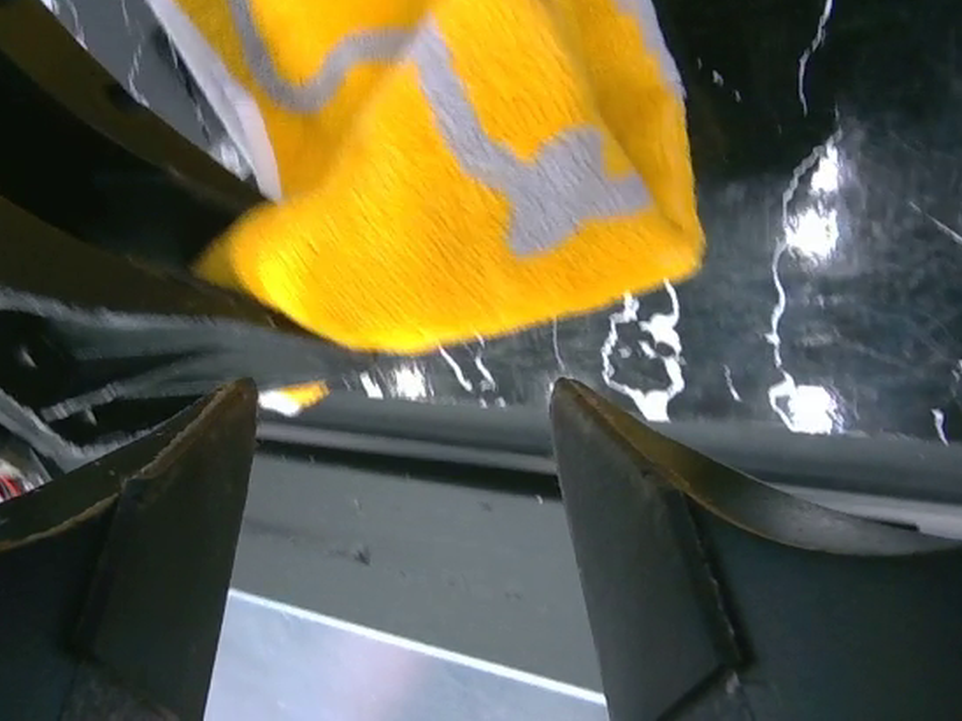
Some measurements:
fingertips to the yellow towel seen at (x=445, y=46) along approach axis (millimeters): 38
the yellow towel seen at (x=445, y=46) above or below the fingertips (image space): above
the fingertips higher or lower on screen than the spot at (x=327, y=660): higher
